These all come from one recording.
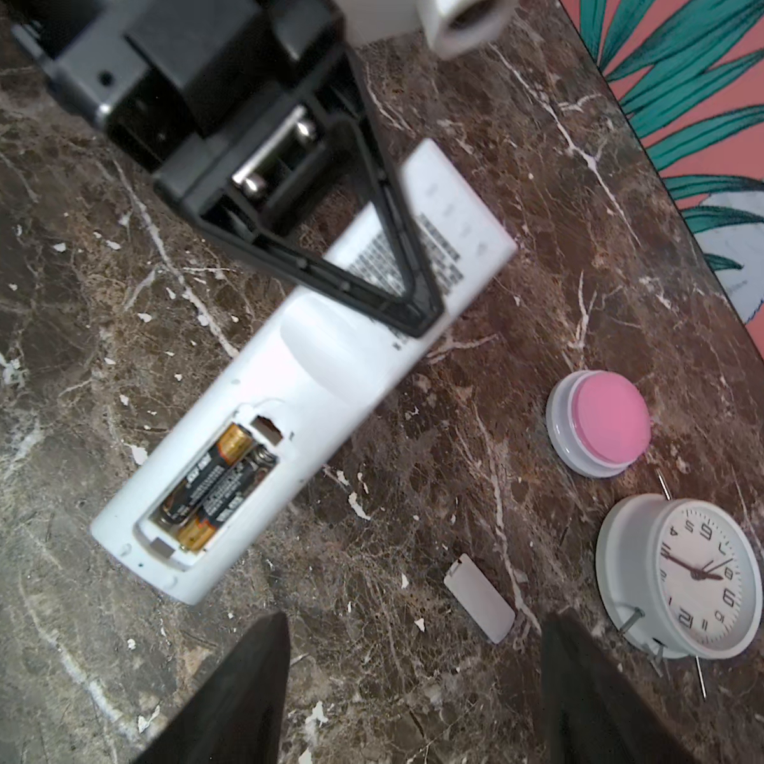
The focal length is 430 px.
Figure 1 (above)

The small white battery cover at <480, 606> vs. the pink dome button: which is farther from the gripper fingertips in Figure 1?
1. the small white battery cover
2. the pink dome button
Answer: 2
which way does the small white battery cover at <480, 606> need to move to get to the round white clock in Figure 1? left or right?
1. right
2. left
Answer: 1
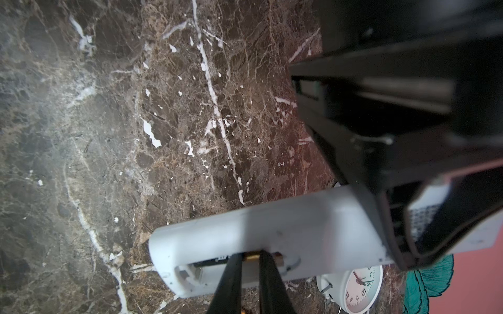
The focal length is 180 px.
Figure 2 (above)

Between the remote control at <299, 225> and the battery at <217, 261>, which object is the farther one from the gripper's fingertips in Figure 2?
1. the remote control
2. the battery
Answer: 1
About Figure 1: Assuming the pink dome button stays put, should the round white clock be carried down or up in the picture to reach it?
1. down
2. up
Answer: 2
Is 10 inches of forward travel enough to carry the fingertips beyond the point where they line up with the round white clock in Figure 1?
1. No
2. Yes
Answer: 2
